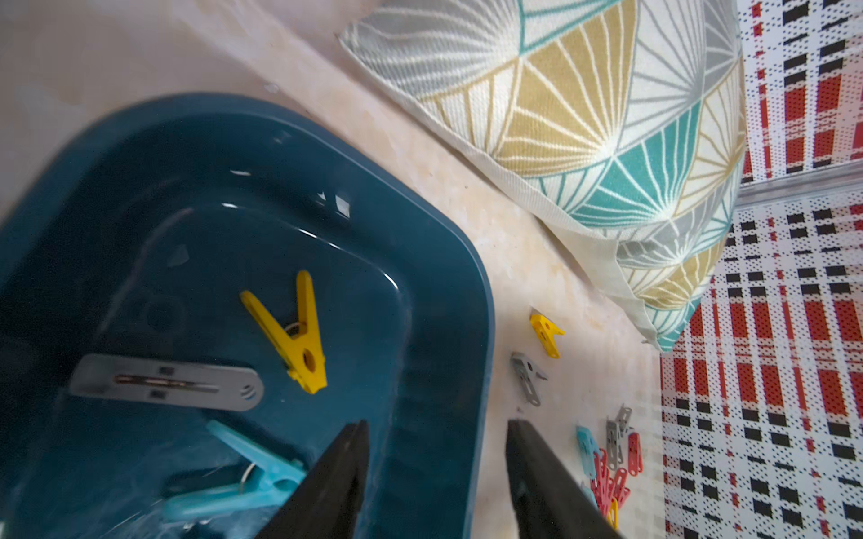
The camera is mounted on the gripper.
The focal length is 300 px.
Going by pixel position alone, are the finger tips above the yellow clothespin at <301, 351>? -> No.
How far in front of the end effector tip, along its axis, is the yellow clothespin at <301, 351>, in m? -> 0.049 m in the pointing direction.
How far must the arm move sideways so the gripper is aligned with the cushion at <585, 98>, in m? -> Probably 0.074 m to the right.
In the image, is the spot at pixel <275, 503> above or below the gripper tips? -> In the image, the spot at pixel <275, 503> is below the gripper tips.
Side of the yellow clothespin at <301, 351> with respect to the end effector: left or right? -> Left for the yellow clothespin at <301, 351>.
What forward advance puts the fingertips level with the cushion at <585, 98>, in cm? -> Estimated 10.5 cm.
